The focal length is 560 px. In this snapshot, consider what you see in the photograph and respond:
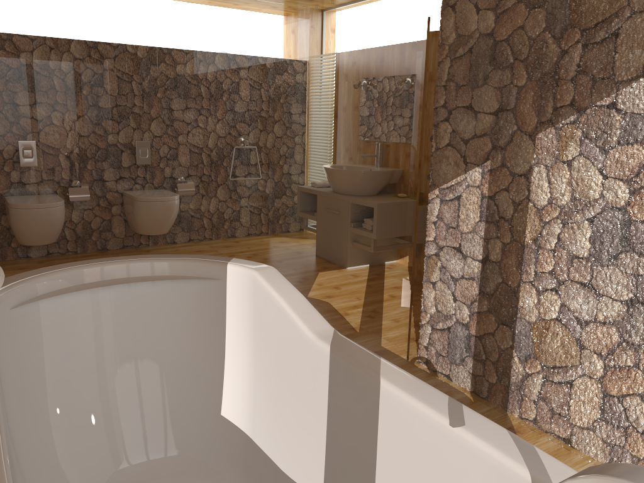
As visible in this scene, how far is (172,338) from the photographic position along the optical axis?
1.83 m

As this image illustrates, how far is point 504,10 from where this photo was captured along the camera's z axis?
81.5 inches

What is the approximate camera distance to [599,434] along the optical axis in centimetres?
191

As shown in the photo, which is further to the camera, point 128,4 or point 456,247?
point 128,4

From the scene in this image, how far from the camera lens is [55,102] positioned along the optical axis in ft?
14.3

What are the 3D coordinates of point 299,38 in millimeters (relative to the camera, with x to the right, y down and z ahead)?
(-221, -1957, 5381)

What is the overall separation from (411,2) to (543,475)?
166 inches

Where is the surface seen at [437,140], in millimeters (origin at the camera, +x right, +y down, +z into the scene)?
(501, -438, 2422)

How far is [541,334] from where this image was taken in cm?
207

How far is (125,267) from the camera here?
1.78 meters

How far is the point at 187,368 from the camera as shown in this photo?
1831 millimetres

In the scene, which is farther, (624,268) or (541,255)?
(541,255)

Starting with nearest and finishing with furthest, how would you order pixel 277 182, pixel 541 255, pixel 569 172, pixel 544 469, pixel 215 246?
pixel 544 469 < pixel 569 172 < pixel 541 255 < pixel 215 246 < pixel 277 182

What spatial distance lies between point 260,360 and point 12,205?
3.09m

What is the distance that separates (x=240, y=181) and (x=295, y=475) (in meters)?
4.08

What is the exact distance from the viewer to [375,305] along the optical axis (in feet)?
11.7

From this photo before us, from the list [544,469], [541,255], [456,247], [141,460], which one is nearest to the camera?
[544,469]

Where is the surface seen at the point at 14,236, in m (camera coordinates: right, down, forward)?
(-2.41, -0.04, 4.37)

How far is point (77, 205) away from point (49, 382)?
3156mm

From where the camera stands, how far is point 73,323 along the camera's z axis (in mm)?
1680

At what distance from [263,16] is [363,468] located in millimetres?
4702

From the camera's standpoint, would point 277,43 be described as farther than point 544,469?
Yes

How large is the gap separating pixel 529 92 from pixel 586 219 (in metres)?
0.50
